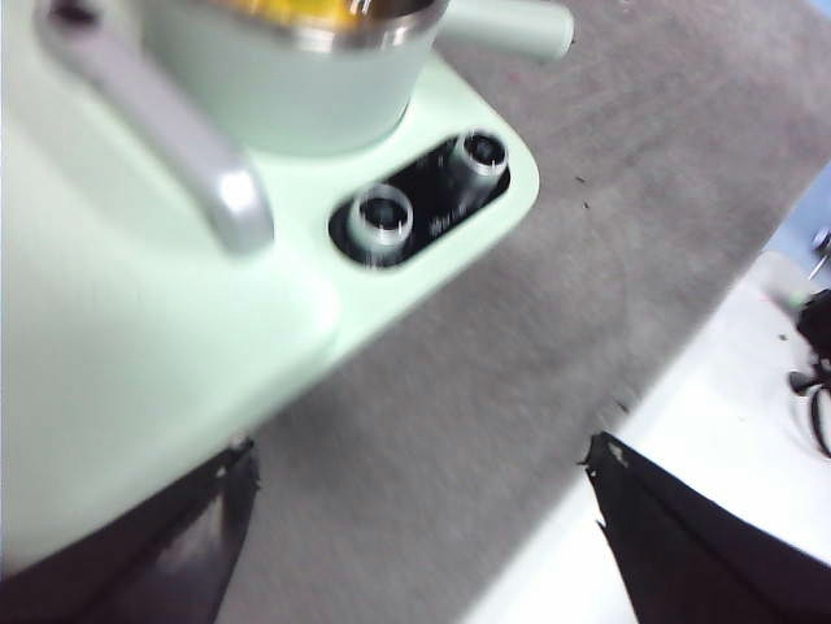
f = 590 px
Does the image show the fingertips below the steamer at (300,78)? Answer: yes
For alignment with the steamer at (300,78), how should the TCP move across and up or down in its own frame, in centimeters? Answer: 5.9 left, then 7.7 up
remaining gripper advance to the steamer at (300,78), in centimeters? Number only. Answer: 19.2
